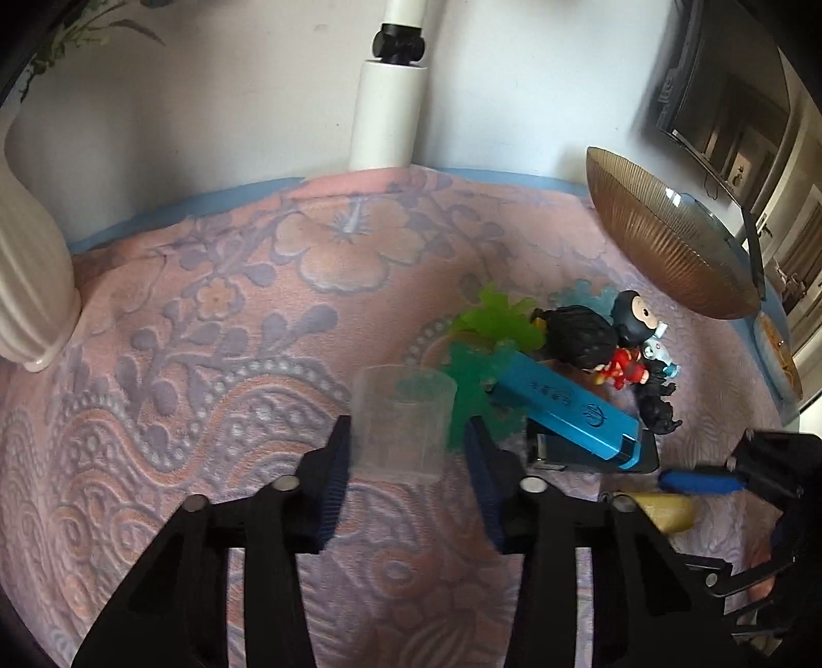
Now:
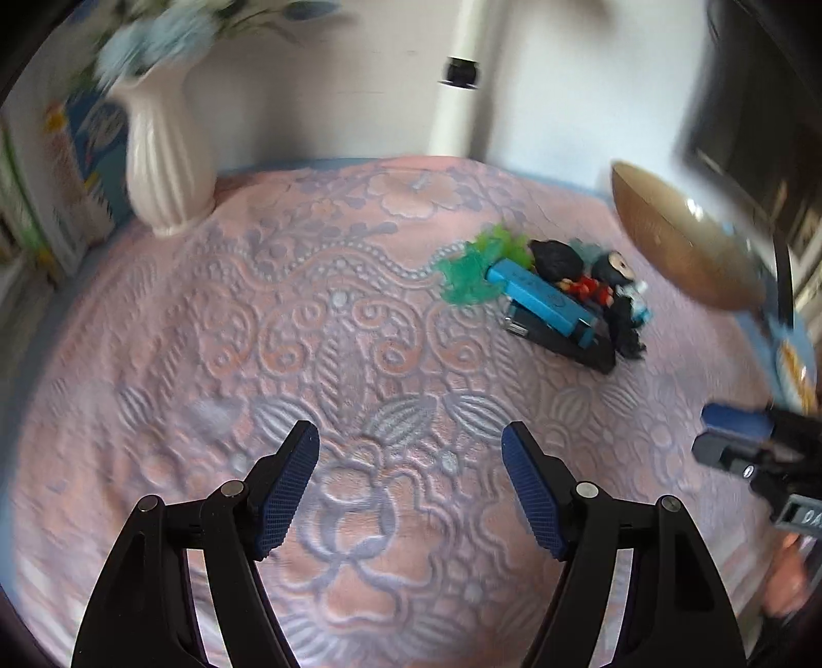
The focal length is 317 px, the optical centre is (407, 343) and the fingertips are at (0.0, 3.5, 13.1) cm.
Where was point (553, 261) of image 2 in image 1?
[585, 347]
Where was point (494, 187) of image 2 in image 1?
[456, 207]
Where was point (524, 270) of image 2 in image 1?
[540, 366]
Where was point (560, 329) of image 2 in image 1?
[601, 454]
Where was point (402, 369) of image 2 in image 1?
[415, 587]
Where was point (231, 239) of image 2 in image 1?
[101, 382]
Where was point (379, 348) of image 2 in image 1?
[373, 565]
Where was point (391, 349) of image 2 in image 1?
[391, 562]
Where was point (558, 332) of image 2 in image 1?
[597, 457]
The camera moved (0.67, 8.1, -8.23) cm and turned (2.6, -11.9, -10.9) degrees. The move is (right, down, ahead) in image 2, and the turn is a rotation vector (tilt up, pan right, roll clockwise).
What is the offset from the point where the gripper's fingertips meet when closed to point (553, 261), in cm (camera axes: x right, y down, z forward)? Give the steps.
In image 1: (585, 347)
Lens distortion: too large to triangulate
Depth by eye ~ 19.7 cm
Right of the camera ~ 10.1 cm
Down from the camera ~ -5.6 cm
From the fingertips = (right, down, depth) - fingertips = (10.1, -5.6, 19.7) - (0.0, 3.5, 13.1) = (10.1, -9.1, 6.6) cm
Between the fingers? no
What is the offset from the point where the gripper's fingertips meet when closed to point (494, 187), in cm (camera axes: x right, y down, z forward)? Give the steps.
In image 1: (456, 207)
Lens distortion: too large to triangulate
Depth by eye ~ 28.2 cm
Right of the camera ~ 8.8 cm
Down from the camera ~ -15.6 cm
From the fingertips = (right, down, depth) - fingertips = (8.8, -15.6, 28.2) - (0.0, 3.5, 13.1) = (8.8, -19.1, 15.1) cm
Between the fingers? no
